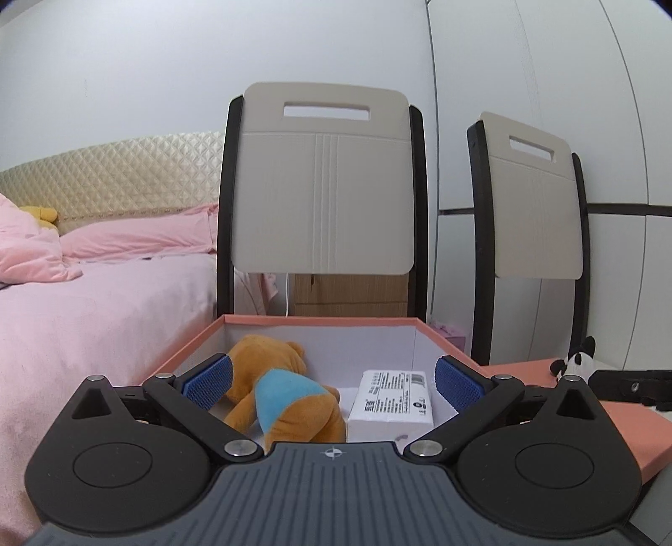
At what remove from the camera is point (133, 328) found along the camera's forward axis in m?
0.247

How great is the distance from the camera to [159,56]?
105.2 centimetres

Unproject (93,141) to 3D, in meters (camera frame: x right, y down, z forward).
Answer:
(-1.129, -0.659, 1.050)

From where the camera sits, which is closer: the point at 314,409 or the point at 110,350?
the point at 110,350

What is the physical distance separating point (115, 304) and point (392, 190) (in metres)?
0.415

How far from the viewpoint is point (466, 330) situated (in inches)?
45.03

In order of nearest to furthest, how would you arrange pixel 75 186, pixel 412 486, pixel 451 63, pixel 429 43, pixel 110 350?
pixel 412 486, pixel 110 350, pixel 75 186, pixel 451 63, pixel 429 43

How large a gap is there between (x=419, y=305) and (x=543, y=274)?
0.281 meters

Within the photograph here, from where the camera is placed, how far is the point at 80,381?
0.154 m

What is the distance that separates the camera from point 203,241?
2.720ft

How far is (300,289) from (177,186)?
0.680 m

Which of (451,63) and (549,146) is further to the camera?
(451,63)

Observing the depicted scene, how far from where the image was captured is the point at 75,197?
3.250 feet

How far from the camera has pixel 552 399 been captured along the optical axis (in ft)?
0.228

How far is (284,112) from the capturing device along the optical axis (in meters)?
0.457

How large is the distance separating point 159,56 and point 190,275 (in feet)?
4.487

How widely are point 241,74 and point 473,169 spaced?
1.167 meters

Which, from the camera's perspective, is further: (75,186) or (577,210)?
(75,186)

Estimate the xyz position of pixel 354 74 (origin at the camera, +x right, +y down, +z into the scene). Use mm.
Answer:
(98, -948, 1216)

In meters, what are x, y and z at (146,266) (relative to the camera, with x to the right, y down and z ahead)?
(-0.352, -0.028, 0.520)

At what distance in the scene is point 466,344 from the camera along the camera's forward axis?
1120 millimetres

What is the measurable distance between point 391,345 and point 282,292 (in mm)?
671

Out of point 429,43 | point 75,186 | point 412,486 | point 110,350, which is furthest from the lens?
point 429,43
